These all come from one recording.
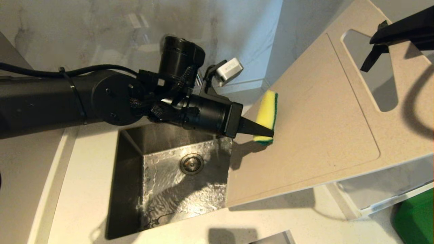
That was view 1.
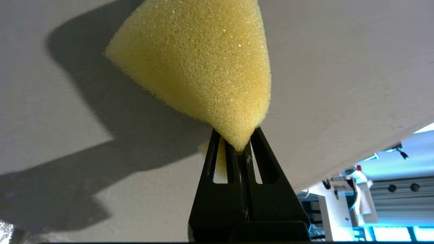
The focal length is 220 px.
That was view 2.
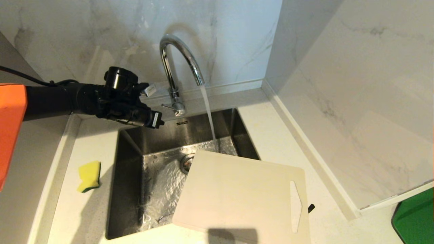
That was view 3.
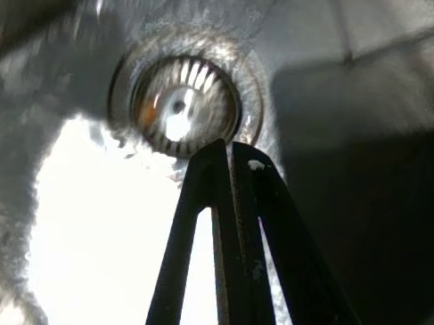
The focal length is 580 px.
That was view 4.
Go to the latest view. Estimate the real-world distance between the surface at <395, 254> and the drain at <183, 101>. 0.21 m
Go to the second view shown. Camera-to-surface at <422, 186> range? 3.31 m
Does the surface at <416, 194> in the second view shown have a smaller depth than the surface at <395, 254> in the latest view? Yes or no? no
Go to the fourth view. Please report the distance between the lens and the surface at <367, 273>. 0.47 m
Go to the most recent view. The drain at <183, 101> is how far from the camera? 0.43 m
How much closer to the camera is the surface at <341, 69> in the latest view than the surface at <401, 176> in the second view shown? 3.02 m
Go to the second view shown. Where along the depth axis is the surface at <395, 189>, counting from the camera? 3.50 m
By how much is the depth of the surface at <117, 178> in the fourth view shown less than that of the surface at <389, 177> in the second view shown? 3.15 m
